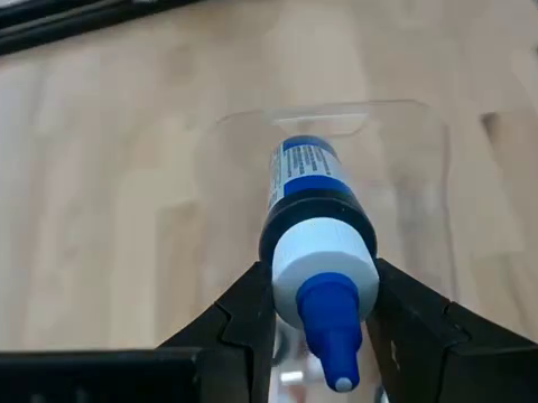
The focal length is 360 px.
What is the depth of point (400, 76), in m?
0.39
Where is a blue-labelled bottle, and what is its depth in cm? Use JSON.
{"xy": [317, 244], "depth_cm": 8.5}
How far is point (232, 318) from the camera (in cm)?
6.9
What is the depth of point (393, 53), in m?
0.40
